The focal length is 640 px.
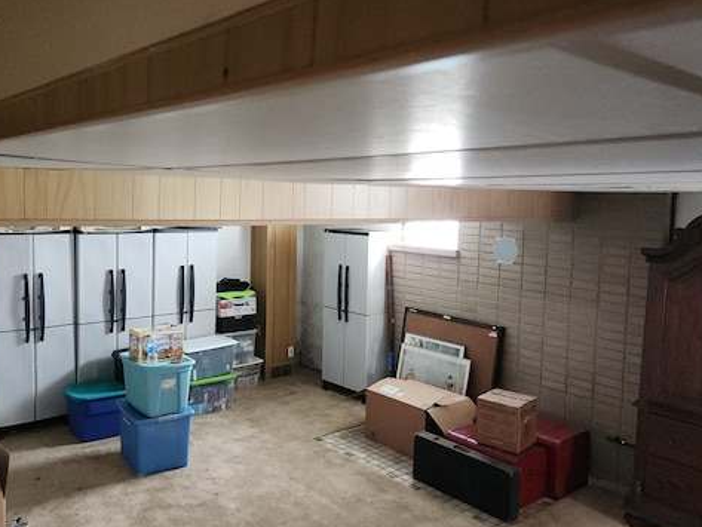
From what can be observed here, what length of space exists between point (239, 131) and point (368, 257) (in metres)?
5.58

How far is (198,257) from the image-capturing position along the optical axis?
235 inches

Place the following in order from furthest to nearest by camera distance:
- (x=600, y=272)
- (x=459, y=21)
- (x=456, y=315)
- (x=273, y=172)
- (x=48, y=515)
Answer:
(x=456, y=315)
(x=600, y=272)
(x=48, y=515)
(x=273, y=172)
(x=459, y=21)

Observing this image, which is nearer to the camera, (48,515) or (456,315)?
(48,515)

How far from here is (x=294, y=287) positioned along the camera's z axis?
719 cm

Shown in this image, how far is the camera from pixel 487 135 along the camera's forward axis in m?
0.64

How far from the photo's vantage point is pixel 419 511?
4240 millimetres

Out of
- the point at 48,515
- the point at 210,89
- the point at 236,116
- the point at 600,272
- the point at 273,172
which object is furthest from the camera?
the point at 600,272

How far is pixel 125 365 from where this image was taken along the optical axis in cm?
482

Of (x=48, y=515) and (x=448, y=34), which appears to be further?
(x=48, y=515)

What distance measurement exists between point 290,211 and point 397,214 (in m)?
0.89

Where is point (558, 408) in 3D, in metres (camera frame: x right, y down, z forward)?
(1.64, 1.15, 5.07)

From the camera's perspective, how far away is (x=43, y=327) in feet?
16.9

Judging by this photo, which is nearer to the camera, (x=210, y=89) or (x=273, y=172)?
(x=210, y=89)

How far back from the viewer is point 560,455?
4489mm

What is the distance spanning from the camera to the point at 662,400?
13.0 ft

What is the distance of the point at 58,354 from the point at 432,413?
312 cm

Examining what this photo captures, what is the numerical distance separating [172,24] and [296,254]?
6763mm

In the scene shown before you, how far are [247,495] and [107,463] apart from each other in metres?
1.18

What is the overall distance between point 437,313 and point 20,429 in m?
3.75

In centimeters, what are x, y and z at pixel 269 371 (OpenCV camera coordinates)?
(-91, 120, 704)

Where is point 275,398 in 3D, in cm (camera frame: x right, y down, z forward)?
(-76, 136, 640)

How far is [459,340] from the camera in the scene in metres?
5.72
